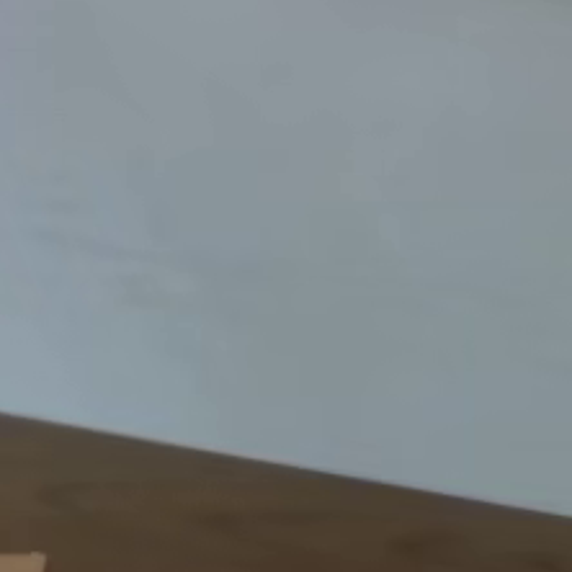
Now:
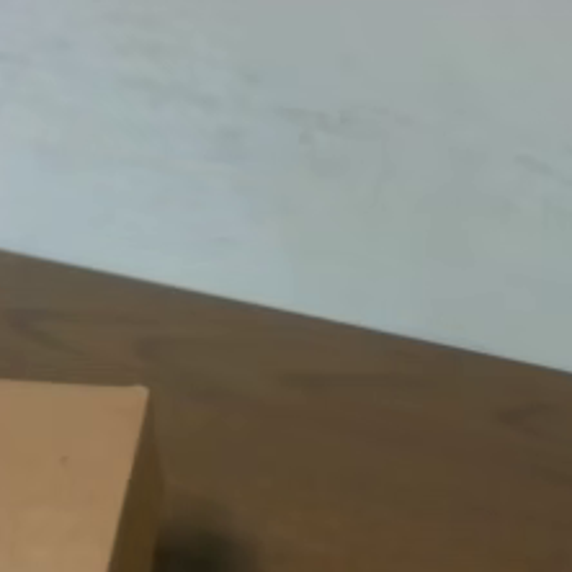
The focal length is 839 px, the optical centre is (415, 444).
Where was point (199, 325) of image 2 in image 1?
[106, 467]
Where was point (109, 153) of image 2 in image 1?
[16, 303]
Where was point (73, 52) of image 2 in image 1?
out of view
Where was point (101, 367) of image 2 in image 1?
[4, 515]
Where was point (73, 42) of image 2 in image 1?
out of view
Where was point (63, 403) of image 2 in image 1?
out of view
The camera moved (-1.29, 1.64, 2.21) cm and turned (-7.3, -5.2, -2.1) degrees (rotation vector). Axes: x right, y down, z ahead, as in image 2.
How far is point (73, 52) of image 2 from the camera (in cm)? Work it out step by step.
Match in image 1: out of view, so can't triangulate
Depth ≈ 54.3 cm
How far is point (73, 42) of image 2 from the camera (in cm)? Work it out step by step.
Match in image 1: out of view, so can't triangulate
Depth ≈ 53.9 cm
